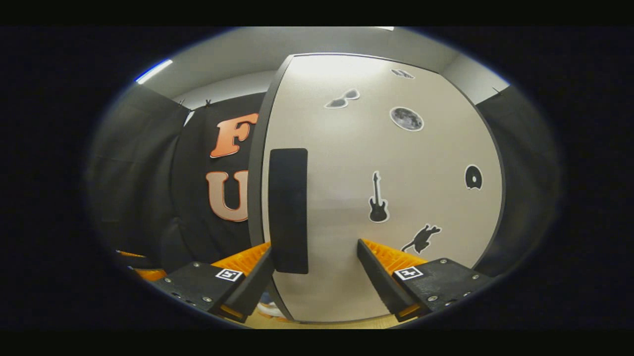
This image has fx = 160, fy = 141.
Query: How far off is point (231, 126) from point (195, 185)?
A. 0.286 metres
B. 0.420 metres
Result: A
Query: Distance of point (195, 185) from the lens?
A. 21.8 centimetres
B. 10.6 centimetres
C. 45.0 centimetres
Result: C
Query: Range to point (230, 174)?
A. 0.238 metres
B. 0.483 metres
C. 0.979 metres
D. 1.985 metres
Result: B
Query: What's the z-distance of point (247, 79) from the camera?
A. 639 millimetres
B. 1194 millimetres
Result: B
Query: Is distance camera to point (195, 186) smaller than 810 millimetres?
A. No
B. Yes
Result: B
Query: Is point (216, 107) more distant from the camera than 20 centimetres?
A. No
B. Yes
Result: B
